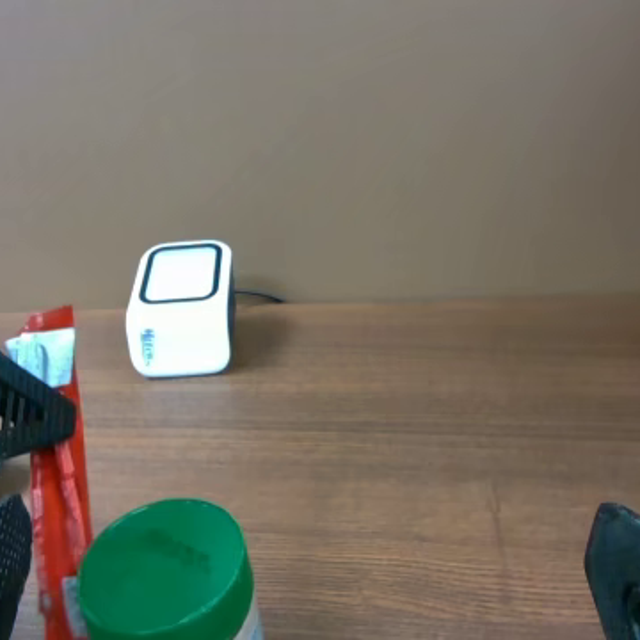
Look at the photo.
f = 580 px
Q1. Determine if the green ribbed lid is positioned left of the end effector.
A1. Yes

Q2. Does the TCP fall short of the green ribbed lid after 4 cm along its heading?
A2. Yes

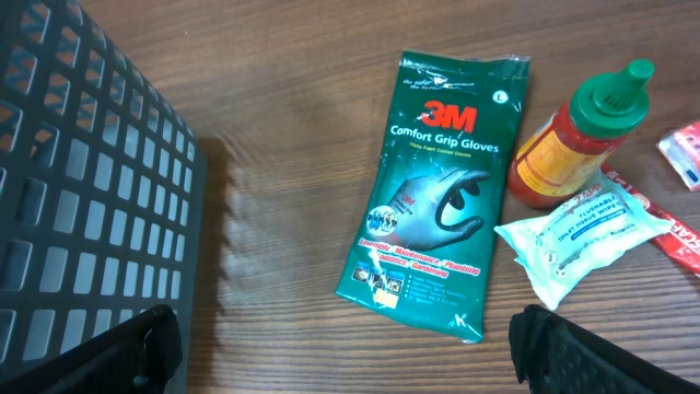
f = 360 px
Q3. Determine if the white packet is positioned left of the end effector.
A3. No

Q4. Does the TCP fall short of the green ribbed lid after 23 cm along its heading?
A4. No

